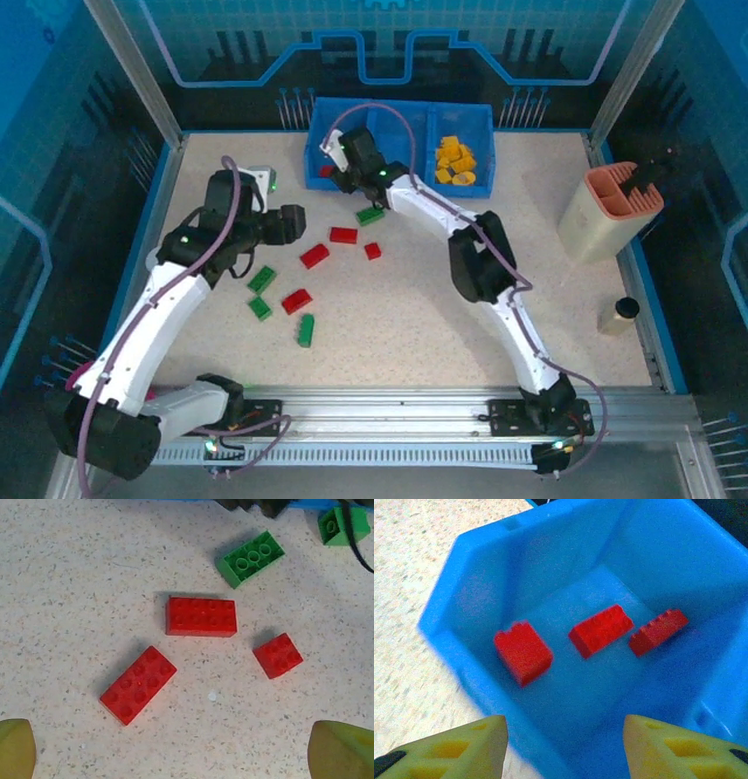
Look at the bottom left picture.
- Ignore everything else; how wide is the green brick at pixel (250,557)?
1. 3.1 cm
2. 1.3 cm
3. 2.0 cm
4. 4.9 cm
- 1
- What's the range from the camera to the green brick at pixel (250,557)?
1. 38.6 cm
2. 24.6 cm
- 1
